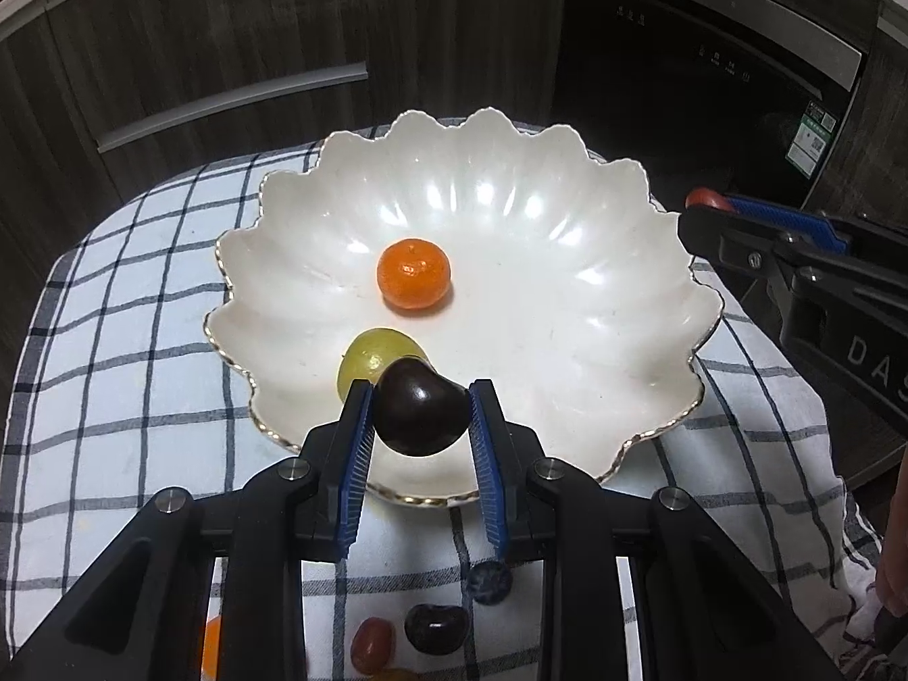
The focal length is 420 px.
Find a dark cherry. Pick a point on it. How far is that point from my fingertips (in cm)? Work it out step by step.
Where the fingertips would meet: pixel (419, 394), depth ≈ 13.1 cm
Dark cherry: pixel (419, 410), depth ≈ 10.6 cm
Ahead = object depth - fingertip depth = 10.6 - 13.1 = -2.5 cm
Right of the fingertips ≈ 0.0 cm
Down from the fingertips ≈ -0.2 cm
Total distance = √(ahead² + right² + down²) = √((-2.5)² + 0.0² + (-0.2)²) = 2.5 cm
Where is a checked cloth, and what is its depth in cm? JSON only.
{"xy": [127, 407], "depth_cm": 21.9}
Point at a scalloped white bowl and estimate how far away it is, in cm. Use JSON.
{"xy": [577, 303], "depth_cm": 25.8}
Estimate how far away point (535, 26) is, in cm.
73.1
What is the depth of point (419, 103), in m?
0.817
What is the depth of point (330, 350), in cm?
24.2
